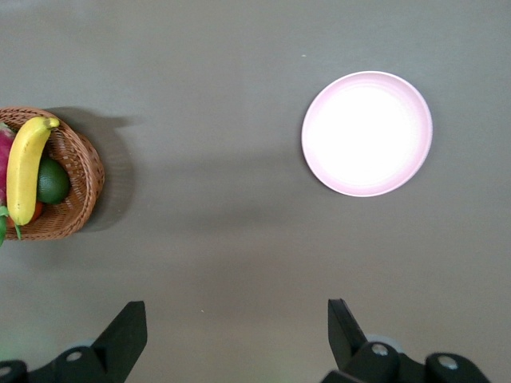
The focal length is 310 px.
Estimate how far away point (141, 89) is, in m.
0.550
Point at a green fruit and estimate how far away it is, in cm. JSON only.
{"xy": [52, 179], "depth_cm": 55.3}
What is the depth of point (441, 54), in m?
0.460
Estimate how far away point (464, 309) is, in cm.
54.7
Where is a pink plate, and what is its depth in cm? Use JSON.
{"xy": [367, 132], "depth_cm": 49.5}
